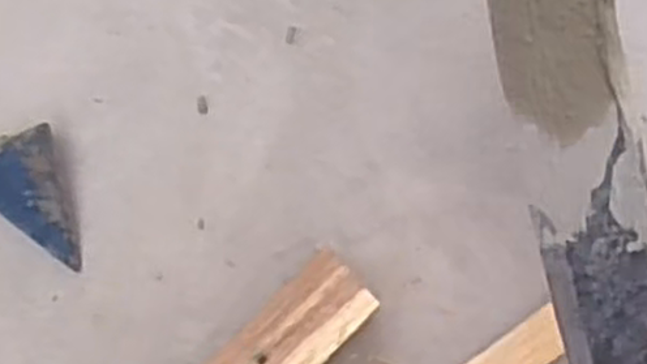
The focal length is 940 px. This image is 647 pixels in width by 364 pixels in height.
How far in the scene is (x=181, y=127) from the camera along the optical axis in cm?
46.2

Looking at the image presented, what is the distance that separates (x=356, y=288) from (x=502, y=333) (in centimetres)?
7.4

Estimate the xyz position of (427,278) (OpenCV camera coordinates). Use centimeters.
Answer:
(4.9, 4.6, 44.6)

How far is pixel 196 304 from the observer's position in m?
0.442

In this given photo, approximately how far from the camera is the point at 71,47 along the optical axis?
47.3 cm

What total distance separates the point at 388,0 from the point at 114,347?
21.8 cm

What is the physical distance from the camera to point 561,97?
1.113 ft

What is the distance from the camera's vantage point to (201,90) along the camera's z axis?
46.8cm

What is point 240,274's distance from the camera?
17.55 inches

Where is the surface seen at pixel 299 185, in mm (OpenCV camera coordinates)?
(-12, 2, 457)

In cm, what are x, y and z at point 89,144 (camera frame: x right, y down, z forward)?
(-11.5, -1.9, 46.0)

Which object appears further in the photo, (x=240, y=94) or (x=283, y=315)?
(x=240, y=94)

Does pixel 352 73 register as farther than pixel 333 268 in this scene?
Yes

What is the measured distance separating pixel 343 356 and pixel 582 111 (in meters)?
0.170

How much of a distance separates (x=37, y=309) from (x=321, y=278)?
0.450 feet

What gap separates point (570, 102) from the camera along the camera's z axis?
336 millimetres

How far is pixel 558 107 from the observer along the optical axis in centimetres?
34.1

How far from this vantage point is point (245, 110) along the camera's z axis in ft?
1.528

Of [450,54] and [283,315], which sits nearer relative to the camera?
[283,315]

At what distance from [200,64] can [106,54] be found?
4.8 cm

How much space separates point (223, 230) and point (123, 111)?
7.9 centimetres
